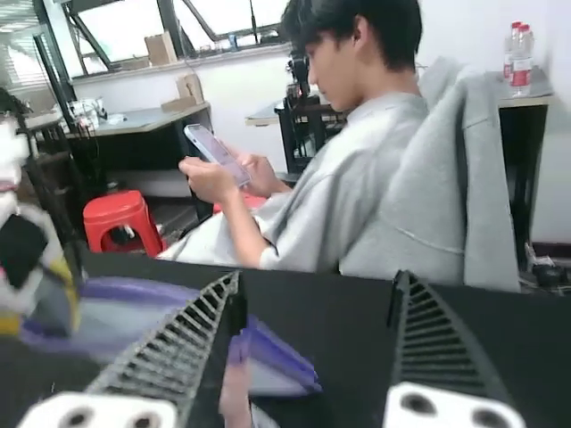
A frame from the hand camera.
Distance of the point at [162, 37] from the lens (metres)?
2.42m
Distance of the point at [502, 338] from the lens (metres)?
0.38m
Distance of the point at [34, 73] from the lens (metres)?
2.68m
Distance of the point at [533, 254] from the lens (metres)?
1.81m
Distance of the point at [342, 94] from the lens (metres)?
0.70m
